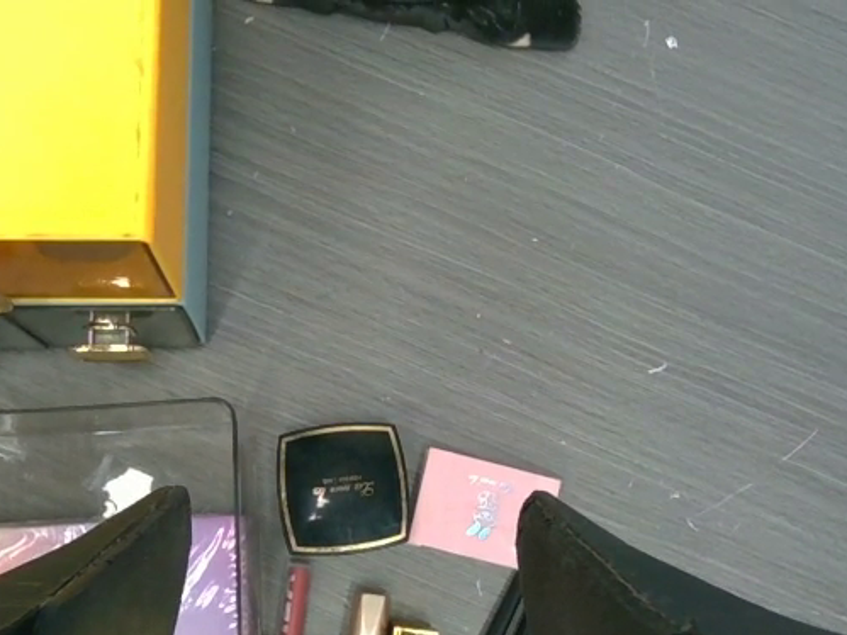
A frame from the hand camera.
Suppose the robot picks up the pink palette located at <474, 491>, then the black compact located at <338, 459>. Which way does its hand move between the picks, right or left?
left
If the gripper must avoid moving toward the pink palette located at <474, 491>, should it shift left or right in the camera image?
left
